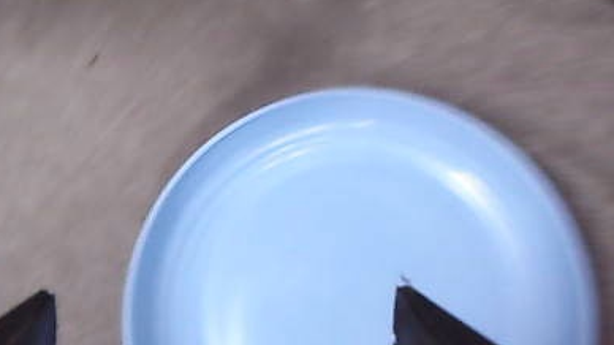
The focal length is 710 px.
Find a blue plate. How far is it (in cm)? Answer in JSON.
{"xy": [277, 247], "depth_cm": 34.2}
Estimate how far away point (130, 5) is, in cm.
42.2
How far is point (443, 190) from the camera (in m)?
0.328
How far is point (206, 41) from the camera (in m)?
0.401
